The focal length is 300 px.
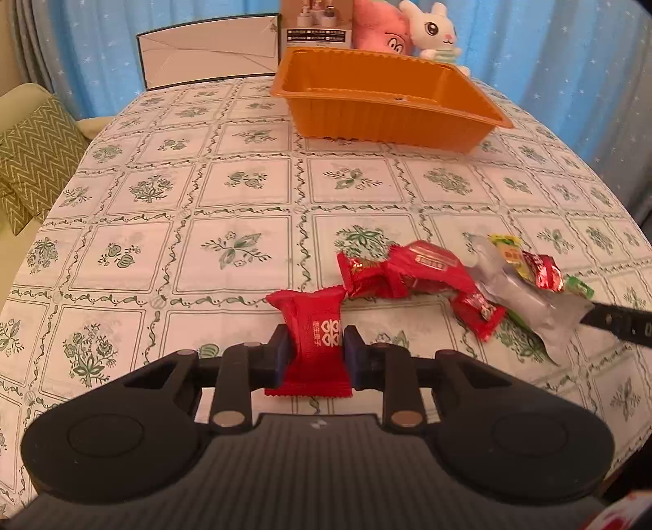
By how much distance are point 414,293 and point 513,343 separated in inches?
3.25

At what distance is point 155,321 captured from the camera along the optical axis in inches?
7.01

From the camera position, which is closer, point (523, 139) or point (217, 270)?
point (217, 270)

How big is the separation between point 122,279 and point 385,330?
193 mm

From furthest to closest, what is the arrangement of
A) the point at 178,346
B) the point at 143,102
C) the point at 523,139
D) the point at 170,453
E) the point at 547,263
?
the point at 143,102 → the point at 523,139 → the point at 547,263 → the point at 178,346 → the point at 170,453

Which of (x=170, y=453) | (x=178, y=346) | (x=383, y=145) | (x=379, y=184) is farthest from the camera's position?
(x=383, y=145)

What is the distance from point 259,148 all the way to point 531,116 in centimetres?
55.7

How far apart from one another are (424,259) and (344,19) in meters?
0.519

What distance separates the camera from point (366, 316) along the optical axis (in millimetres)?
189

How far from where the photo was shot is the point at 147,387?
7.2 centimetres

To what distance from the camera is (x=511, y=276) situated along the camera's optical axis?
18.0cm

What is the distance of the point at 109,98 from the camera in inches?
34.69

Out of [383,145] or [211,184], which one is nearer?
[211,184]

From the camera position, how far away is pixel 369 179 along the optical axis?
283mm

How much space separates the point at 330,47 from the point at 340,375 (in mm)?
452

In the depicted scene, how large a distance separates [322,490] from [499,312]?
18.3cm

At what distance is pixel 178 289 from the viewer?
0.195 metres

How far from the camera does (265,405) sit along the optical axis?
0.146 meters

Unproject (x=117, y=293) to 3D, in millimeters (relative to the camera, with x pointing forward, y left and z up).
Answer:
(189, 148, -26)

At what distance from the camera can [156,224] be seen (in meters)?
0.236

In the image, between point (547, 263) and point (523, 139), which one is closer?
point (547, 263)

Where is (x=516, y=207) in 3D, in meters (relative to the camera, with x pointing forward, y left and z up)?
(0.269, -0.210, 0.054)

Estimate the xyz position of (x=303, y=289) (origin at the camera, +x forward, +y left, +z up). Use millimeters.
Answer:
(200, 9, -21)
